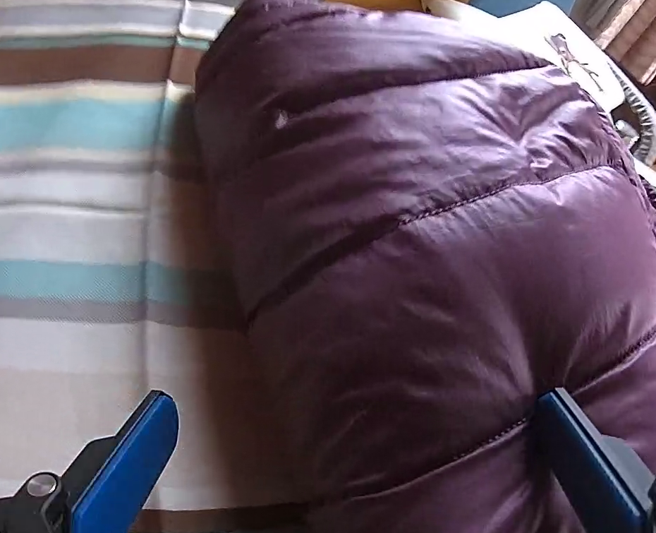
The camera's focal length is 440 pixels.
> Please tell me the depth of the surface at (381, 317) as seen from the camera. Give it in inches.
4.3
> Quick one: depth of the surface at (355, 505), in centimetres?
9.7
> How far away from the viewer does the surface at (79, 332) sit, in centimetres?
13.3
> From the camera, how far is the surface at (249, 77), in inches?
6.4
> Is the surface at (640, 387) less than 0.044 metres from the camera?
no
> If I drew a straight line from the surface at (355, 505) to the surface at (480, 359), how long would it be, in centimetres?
4.9
